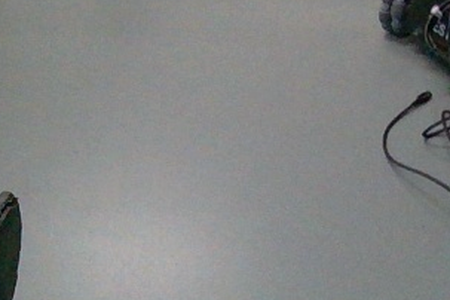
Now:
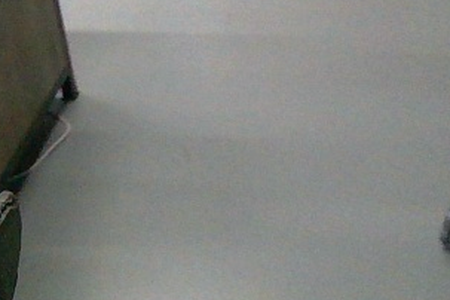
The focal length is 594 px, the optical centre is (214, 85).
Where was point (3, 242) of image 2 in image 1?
on the gripper
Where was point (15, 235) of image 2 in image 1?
on the gripper
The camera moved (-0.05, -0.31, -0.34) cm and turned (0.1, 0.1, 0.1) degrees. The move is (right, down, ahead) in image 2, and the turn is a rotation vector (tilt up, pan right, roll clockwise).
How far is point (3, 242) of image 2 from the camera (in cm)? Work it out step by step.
In image 1: it moves with the camera, so can't triangulate
Depth: about 9.2 cm
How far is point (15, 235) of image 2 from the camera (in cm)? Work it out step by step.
In image 1: it moves with the camera, so can't triangulate
Depth: about 9.8 cm
